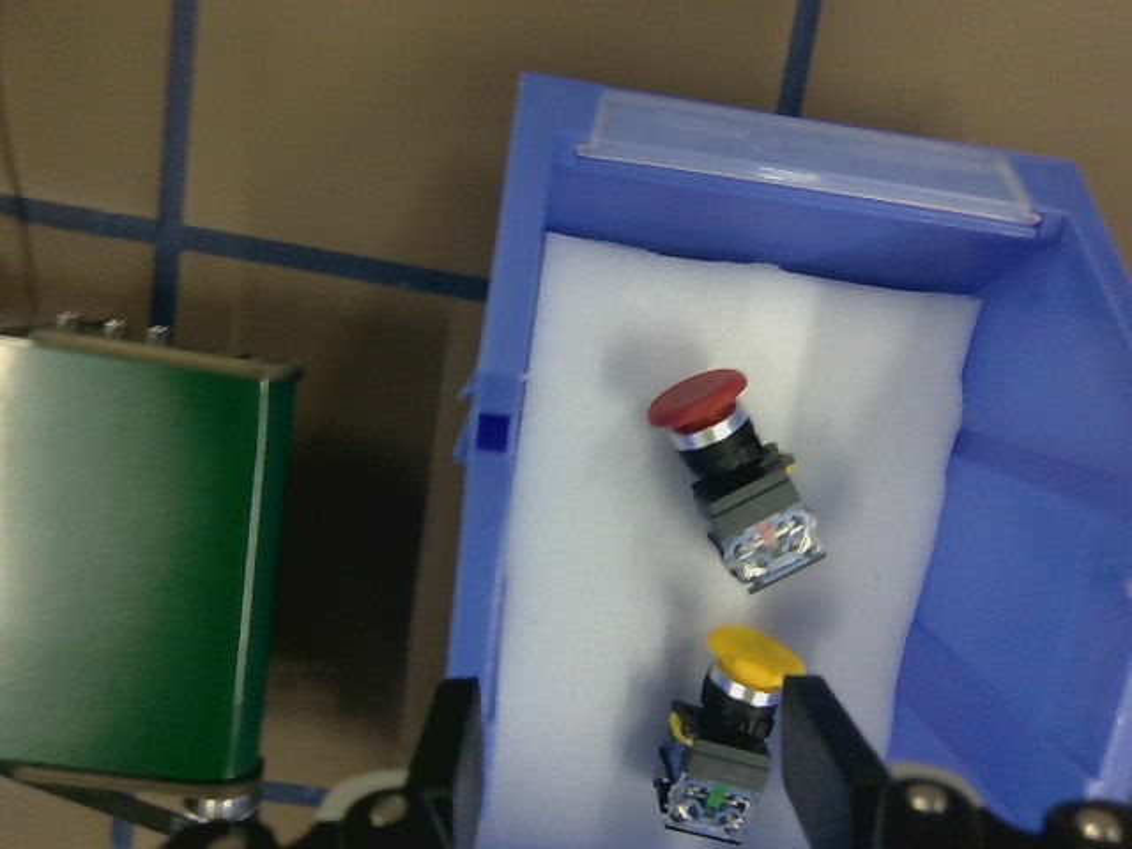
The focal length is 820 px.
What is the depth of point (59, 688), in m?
0.281
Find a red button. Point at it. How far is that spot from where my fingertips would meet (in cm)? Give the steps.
Where the fingertips would meet: at (630, 720), depth ≈ 16.0 cm
Red button: at (701, 398), depth ≈ 29.0 cm
Forward = object depth − fingertip depth = 29.0 − 16.0 = 13.0 cm
Right of the fingertips ≈ 3.5 cm
Down from the fingertips ≈ -6.7 cm
Distance = √(forward² + right² + down²) = √(13.0² + 3.5² + (-6.7)²) = 15.0 cm
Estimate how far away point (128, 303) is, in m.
0.329
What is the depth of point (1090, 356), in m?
0.263
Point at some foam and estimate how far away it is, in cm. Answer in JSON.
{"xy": [619, 584], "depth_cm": 33.2}
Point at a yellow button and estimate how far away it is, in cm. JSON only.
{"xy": [752, 658], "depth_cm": 31.2}
